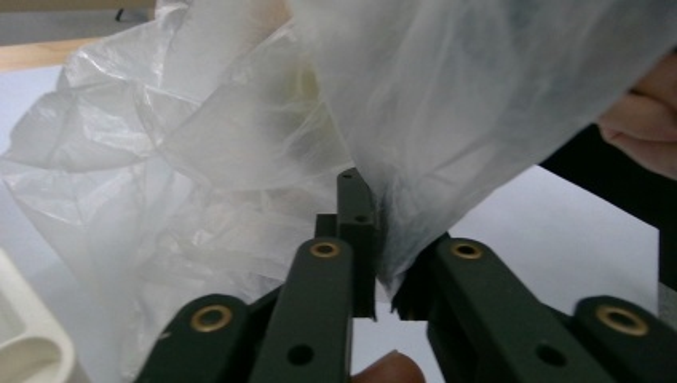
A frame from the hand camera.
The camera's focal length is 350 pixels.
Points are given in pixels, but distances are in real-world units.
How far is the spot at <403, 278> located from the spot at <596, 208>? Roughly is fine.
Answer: Around 33 centimetres.
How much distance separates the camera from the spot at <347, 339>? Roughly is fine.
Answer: Around 5 centimetres.
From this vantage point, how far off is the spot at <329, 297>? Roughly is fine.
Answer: Around 6 centimetres.
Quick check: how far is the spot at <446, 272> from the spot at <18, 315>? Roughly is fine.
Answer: Around 10 centimetres.
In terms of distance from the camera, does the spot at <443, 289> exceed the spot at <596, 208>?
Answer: No.
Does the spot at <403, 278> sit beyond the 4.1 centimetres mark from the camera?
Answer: Yes.
